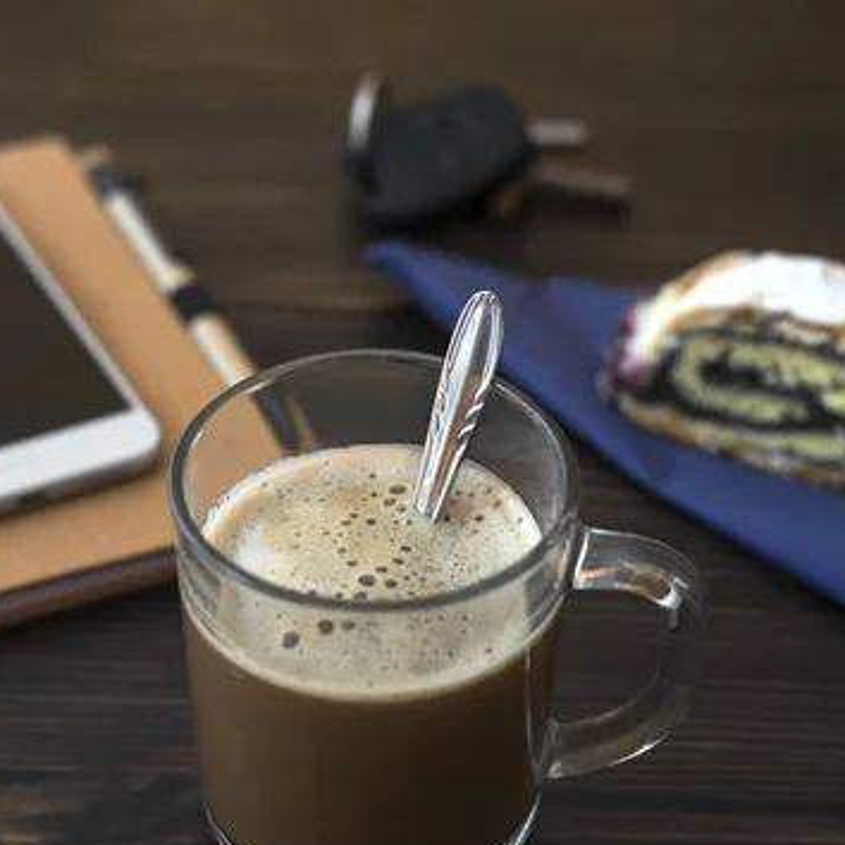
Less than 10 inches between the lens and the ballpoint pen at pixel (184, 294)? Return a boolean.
False
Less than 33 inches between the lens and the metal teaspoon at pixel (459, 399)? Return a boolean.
True
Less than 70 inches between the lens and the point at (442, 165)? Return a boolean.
True
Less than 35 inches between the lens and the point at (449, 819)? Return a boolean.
True
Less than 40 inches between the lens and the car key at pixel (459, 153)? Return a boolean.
True
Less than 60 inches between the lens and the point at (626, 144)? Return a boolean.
True
